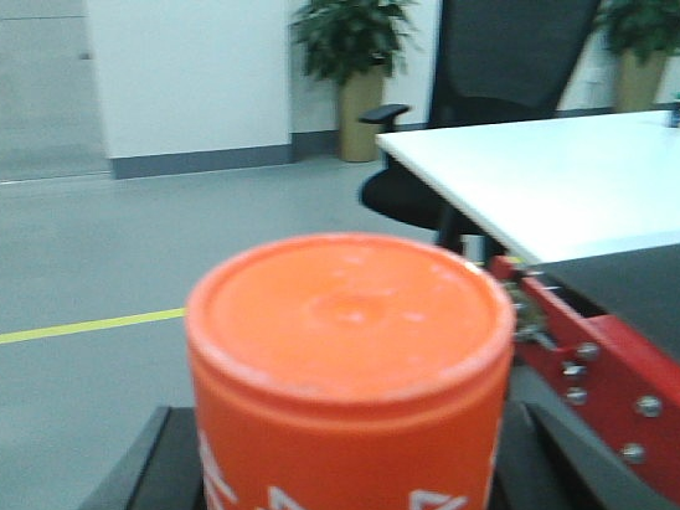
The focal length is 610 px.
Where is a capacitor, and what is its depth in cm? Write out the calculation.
Pixel: (350, 360)
Edges: (196, 414), (501, 414)
Size in the image = 501 - 196 = 305 px
True size ≈ 4.0 cm
Depth = focal length * true size / size in the image = 610 * 4.0 / 305 = 8.0 cm
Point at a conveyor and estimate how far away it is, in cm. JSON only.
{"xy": [674, 299], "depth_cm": 67.4}
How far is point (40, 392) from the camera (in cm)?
193.9
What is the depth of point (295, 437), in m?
0.071
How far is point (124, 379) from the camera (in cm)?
201.4
